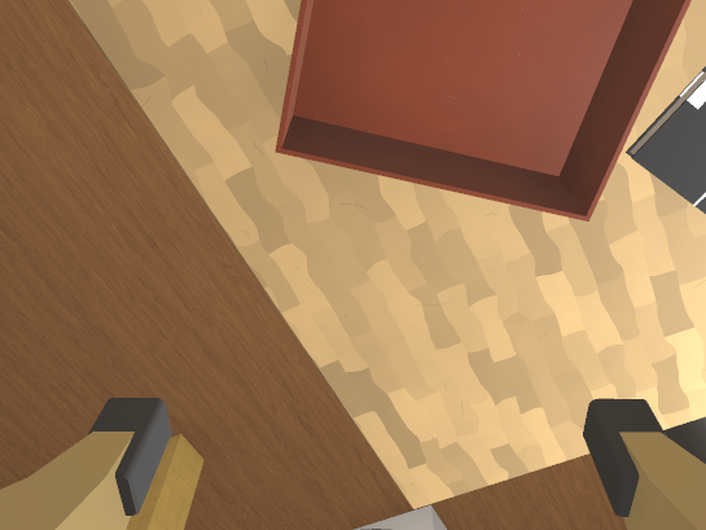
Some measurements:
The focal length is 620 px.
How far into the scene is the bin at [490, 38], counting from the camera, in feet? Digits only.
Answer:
1.1
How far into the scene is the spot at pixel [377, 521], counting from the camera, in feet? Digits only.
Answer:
5.6
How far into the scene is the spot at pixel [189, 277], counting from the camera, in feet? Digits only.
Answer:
4.3
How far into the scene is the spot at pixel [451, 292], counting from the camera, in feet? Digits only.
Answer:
1.4
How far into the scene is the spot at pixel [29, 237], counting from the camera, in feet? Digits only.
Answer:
4.2
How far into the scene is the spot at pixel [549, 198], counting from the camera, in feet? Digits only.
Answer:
1.1
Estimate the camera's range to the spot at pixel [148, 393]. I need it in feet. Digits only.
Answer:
4.9
